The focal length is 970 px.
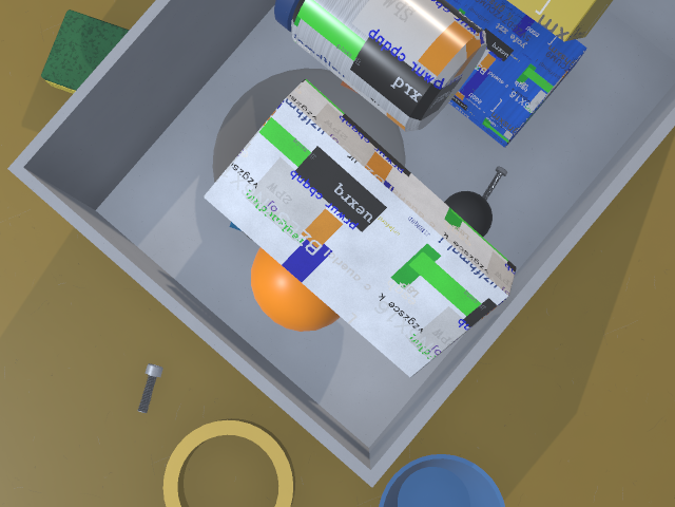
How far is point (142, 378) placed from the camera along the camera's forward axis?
0.759 metres

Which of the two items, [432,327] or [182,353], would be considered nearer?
[432,327]

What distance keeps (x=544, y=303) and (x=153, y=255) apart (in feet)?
1.012

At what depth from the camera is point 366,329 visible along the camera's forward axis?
2.068 feet

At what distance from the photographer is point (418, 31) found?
59.4 cm

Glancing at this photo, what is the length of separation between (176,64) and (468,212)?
0.786ft

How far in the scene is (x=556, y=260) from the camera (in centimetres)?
59.1

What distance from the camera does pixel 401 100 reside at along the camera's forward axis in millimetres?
606

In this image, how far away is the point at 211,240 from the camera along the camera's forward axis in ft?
2.517

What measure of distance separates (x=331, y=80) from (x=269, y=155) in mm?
190

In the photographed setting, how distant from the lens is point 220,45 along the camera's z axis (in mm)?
751

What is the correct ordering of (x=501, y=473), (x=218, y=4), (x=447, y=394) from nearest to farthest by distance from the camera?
1. (x=447, y=394)
2. (x=218, y=4)
3. (x=501, y=473)

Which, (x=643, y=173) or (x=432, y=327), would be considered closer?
(x=432, y=327)

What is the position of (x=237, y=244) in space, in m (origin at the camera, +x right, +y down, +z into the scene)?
(-0.079, -0.007, 0.766)

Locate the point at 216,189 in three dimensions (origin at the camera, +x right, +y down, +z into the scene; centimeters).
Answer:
(-7.6, -4.0, 61.4)

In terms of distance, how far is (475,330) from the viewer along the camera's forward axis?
0.684 metres

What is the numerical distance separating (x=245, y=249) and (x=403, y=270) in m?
0.199

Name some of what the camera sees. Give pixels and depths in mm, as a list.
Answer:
- bolt [149, 387]: 749 mm
- box [361, 230]: 598 mm
